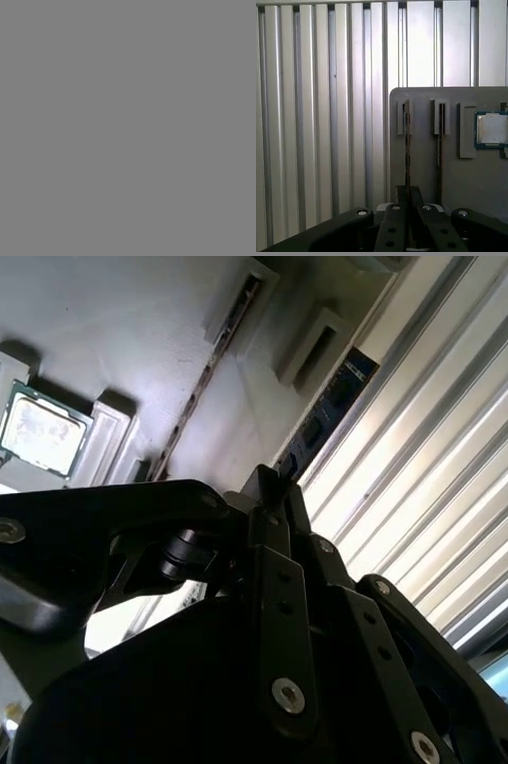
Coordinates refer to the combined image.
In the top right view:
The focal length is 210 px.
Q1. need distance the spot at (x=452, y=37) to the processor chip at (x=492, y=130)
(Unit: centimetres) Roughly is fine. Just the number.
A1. 11

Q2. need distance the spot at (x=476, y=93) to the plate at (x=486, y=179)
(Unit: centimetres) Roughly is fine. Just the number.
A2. 9

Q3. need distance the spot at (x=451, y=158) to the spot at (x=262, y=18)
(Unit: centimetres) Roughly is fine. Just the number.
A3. 27

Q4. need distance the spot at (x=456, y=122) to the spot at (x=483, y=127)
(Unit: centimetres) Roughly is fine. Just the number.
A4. 3

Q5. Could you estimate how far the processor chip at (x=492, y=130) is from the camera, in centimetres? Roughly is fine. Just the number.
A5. 20

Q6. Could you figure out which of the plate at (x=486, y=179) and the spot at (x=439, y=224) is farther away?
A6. plate at (x=486, y=179)

